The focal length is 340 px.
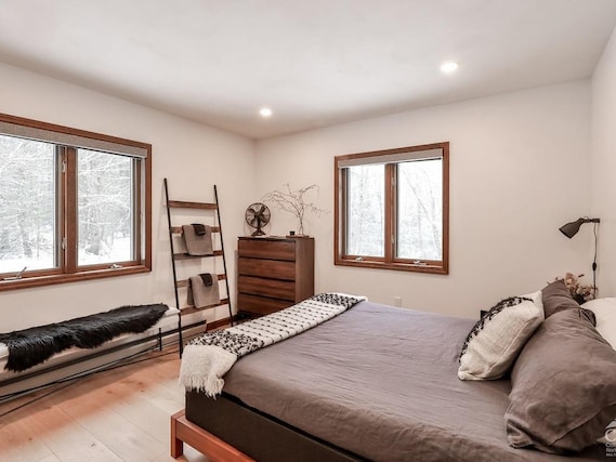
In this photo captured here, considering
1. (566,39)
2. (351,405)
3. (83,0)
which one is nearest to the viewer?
(351,405)

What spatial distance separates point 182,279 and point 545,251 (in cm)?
355

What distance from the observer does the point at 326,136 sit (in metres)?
4.11

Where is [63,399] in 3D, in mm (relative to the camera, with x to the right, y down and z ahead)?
(-1810, 1251, 2535)

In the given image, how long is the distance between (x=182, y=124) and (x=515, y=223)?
139 inches

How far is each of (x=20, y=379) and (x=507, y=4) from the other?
4.02 meters

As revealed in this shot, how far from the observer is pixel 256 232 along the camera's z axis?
14.9 feet

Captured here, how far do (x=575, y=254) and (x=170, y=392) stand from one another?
3.44m

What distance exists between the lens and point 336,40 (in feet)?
7.23

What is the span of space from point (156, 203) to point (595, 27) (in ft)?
12.3

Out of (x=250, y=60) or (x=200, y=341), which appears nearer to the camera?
(x=200, y=341)

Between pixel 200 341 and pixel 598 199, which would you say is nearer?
pixel 200 341

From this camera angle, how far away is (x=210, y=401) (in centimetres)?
177

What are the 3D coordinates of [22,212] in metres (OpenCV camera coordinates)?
(-2.25, -0.14, 2.70)

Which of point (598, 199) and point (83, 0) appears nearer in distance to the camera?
point (83, 0)

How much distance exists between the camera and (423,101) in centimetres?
324

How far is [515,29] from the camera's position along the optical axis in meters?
2.06

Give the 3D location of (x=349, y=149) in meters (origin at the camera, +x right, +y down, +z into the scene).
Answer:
(0.48, -0.94, 3.93)

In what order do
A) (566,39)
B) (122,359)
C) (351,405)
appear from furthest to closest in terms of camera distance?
(122,359)
(566,39)
(351,405)

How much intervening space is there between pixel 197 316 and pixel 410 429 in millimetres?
3221

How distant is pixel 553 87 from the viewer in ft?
9.26

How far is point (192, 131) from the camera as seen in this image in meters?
3.89

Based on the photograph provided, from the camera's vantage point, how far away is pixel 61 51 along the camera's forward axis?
2.34m
